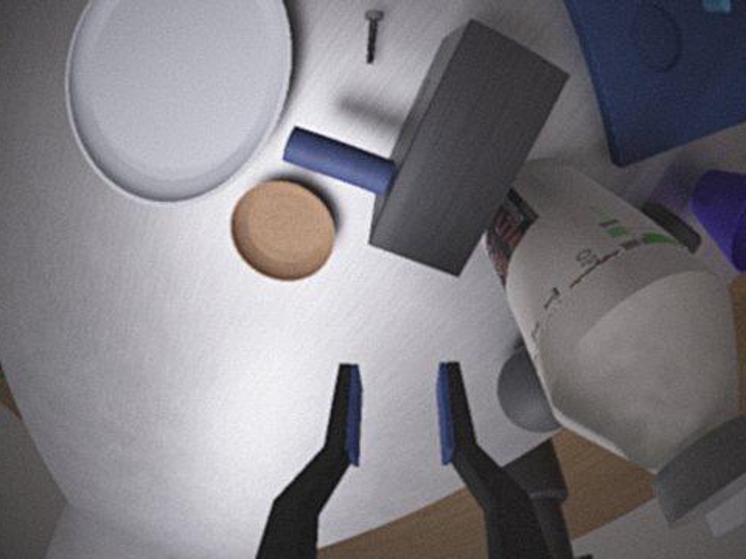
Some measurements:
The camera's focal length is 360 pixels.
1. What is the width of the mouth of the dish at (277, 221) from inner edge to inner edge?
5 cm
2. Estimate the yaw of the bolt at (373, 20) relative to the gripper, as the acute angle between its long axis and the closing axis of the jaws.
84 deg
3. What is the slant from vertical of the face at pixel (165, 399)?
90 deg
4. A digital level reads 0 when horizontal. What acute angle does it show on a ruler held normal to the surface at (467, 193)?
90 deg
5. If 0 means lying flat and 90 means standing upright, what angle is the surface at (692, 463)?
90 deg
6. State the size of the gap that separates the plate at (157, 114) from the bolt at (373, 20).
3 cm
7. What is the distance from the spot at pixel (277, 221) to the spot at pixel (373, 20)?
10 cm
